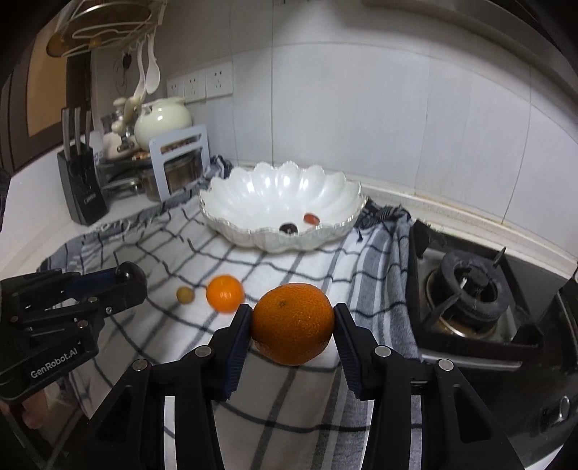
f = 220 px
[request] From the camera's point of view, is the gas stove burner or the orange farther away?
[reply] the gas stove burner
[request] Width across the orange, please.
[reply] approx. 1.7in
